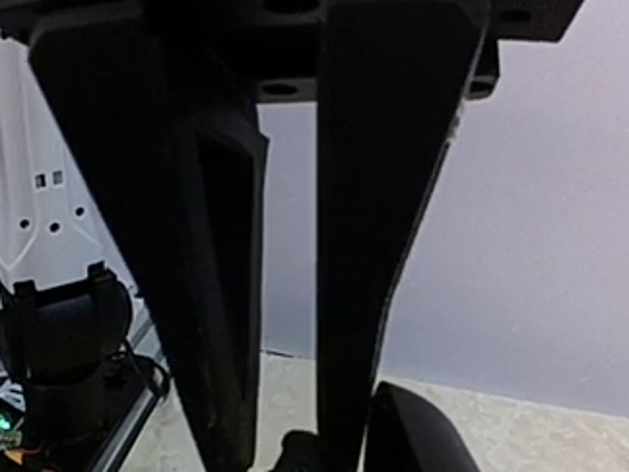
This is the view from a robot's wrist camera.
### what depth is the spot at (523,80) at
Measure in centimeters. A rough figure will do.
Approx. 51 cm.

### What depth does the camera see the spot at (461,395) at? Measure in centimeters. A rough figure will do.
Approx. 57 cm.

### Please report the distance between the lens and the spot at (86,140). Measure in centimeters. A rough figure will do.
Approx. 9 cm.

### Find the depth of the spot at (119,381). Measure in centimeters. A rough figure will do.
Approx. 51 cm.

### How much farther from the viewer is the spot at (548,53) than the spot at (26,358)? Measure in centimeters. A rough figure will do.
Approx. 12 cm.

